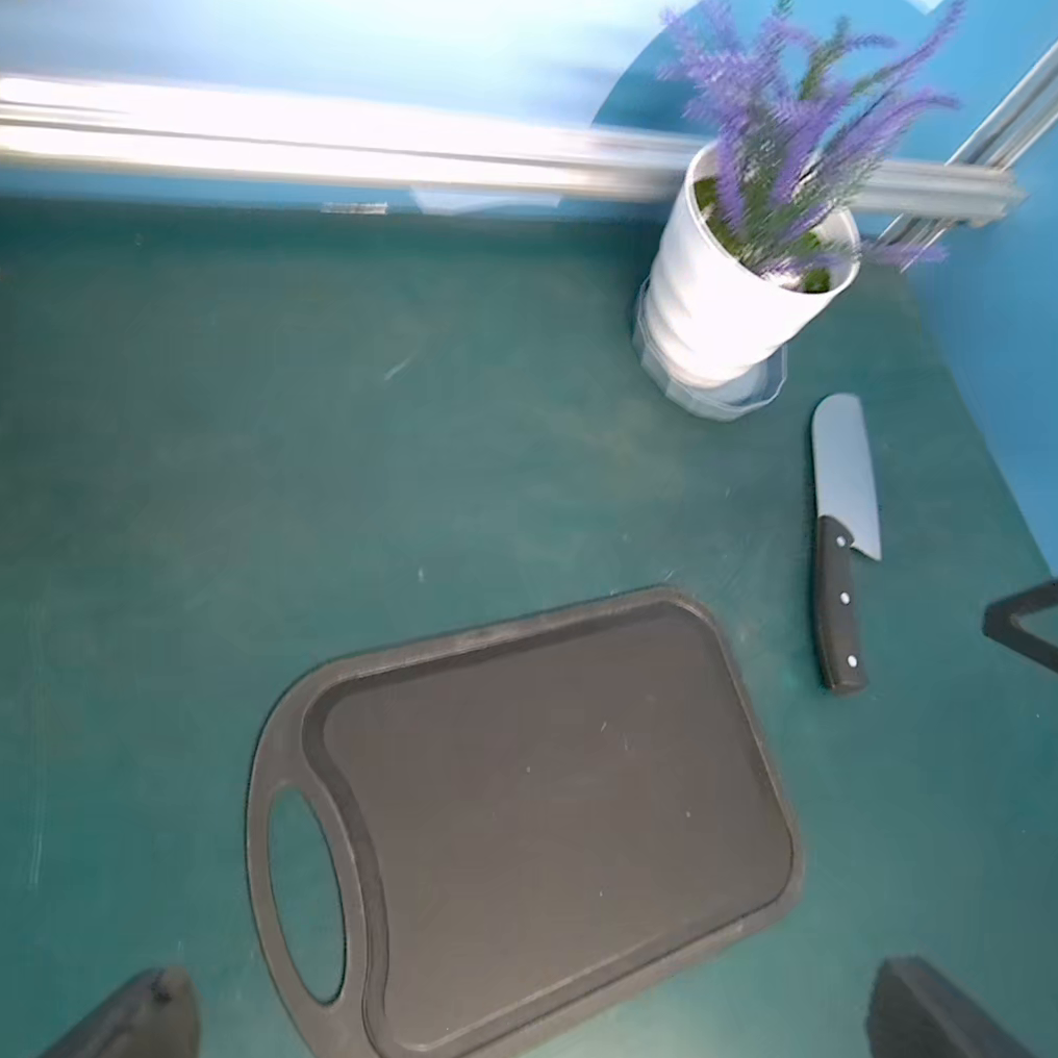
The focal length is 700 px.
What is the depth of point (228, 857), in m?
0.330
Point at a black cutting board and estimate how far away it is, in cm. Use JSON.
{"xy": [533, 778], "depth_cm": 39.2}
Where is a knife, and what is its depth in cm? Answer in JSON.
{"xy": [846, 487], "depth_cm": 54.9}
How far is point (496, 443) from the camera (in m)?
0.457
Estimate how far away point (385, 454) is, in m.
0.427
